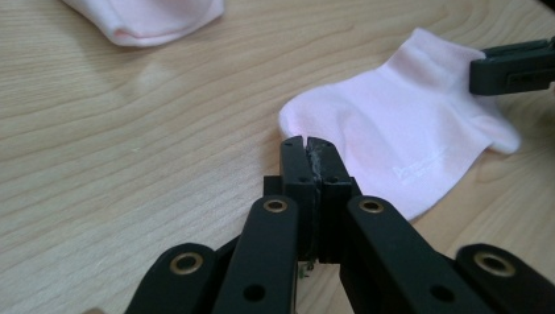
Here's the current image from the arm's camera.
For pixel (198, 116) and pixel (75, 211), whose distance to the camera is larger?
pixel (198, 116)
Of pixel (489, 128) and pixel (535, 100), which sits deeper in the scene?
pixel (535, 100)
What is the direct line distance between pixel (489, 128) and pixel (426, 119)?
5.0 cm
